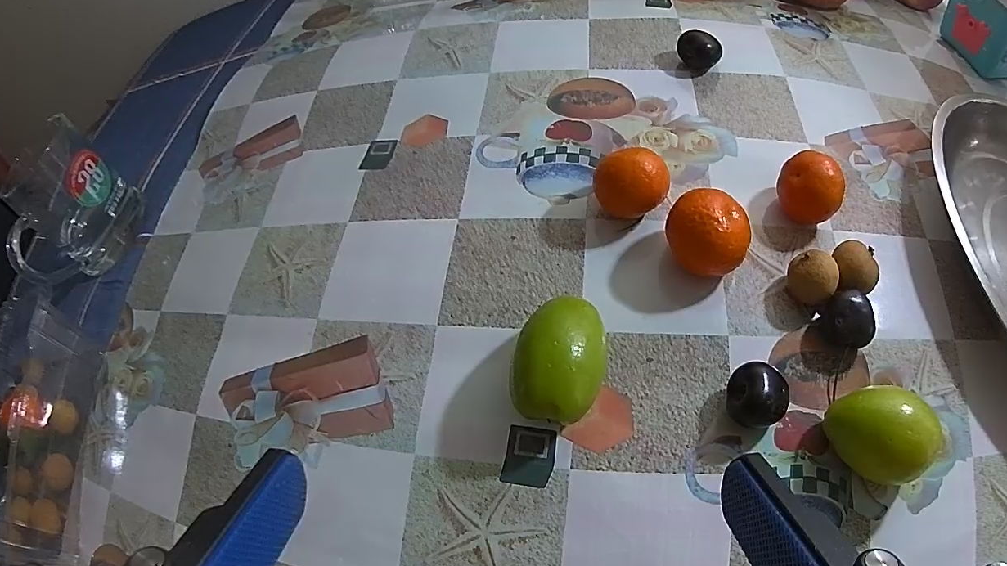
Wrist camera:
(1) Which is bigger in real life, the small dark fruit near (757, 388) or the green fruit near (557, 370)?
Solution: the green fruit
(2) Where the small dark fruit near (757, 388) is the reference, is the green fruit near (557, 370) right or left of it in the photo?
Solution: left
